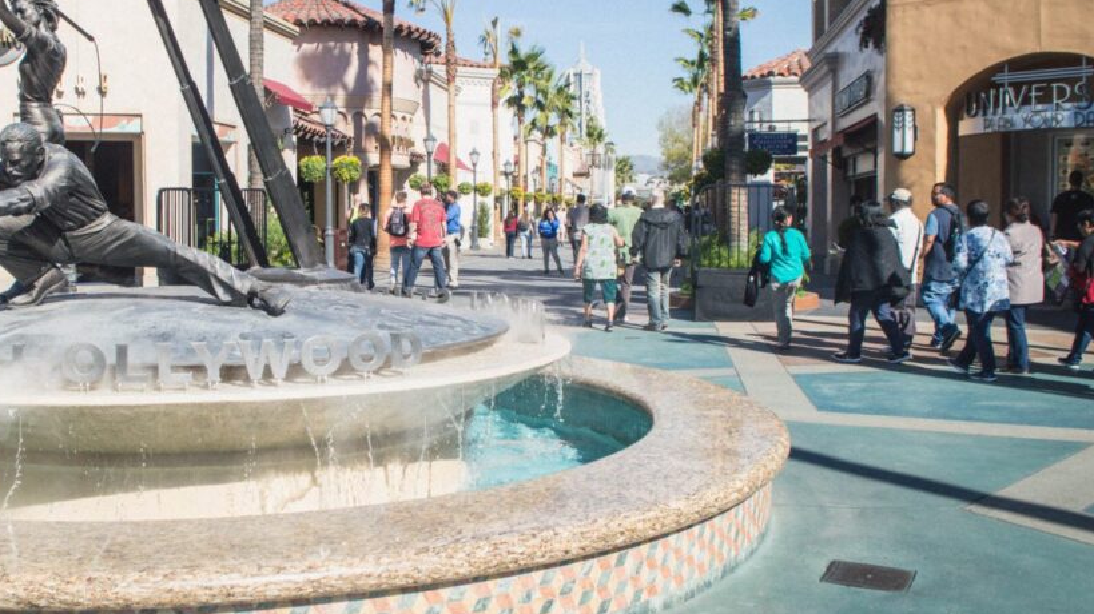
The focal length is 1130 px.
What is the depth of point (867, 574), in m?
4.734
